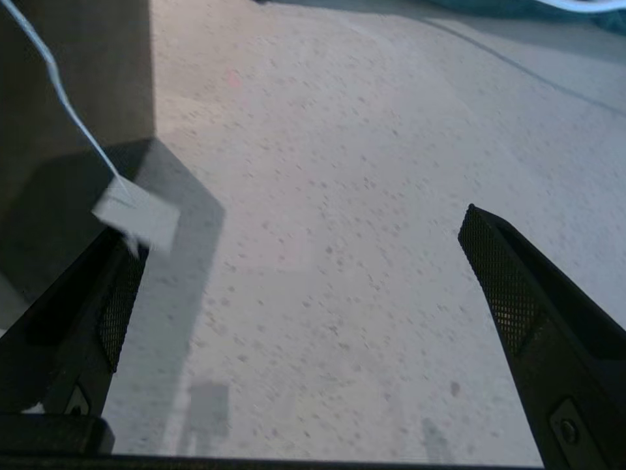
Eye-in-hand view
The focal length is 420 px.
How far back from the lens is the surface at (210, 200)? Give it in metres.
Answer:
I'd say 0.23 metres.
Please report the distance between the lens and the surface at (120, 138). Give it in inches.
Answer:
The surface at (120, 138) sits about 8 inches away.
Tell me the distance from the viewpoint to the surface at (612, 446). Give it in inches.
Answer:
Around 3 inches.
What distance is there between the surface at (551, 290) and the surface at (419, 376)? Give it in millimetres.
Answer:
127 millimetres or so.
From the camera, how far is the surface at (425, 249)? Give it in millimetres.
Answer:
Somewhere near 247 millimetres.
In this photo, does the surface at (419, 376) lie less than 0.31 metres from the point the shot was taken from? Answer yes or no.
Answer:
yes
